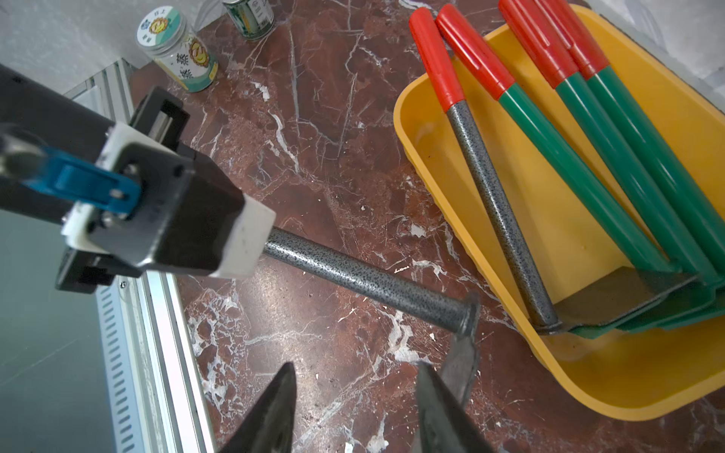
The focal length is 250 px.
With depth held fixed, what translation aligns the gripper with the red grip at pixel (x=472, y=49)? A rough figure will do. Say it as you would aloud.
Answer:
twelve centimetres to the right / thirteen centimetres up
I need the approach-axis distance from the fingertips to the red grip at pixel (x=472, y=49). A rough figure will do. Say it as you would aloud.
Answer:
twenty-six centimetres
